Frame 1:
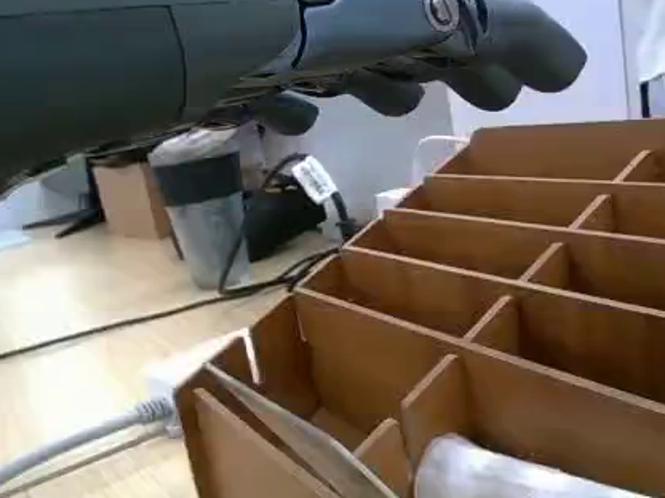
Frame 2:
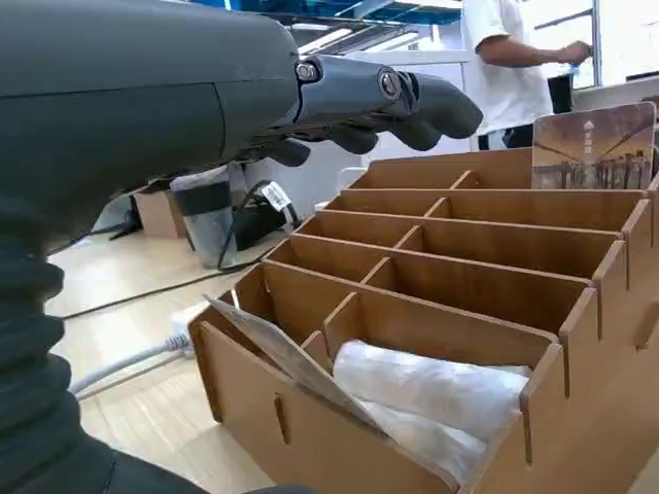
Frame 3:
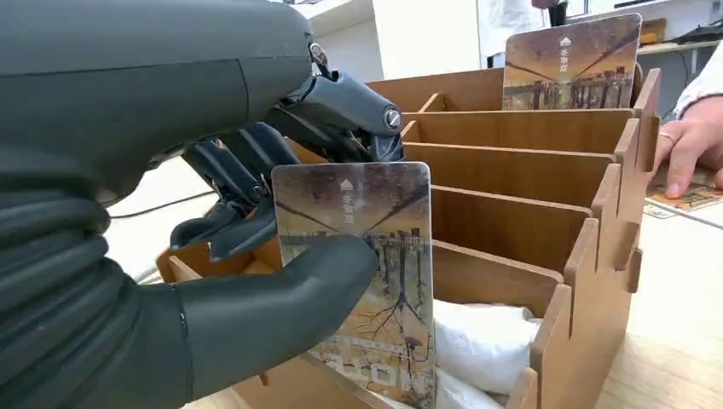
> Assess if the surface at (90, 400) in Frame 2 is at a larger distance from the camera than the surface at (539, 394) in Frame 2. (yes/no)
yes
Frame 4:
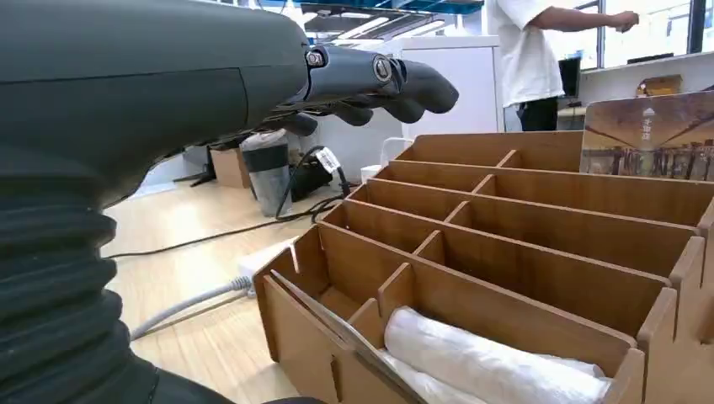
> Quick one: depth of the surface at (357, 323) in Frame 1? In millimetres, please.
214
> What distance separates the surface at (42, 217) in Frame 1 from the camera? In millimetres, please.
1575
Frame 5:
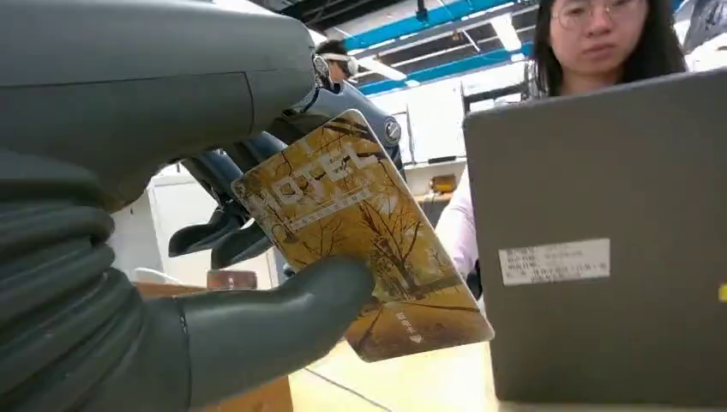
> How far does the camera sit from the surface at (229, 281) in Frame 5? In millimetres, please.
247
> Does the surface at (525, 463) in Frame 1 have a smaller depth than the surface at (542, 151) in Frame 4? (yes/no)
yes
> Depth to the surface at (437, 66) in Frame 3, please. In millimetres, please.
437
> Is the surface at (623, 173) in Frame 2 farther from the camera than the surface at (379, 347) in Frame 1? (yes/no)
no
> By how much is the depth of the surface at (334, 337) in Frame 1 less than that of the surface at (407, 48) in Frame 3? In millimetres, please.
182
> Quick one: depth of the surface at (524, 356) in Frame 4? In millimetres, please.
115
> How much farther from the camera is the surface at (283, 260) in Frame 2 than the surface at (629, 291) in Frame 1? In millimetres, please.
92
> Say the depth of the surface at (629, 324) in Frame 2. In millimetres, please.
145
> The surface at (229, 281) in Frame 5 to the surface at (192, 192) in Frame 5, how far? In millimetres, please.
287
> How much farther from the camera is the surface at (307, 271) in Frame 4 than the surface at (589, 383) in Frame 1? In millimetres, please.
97
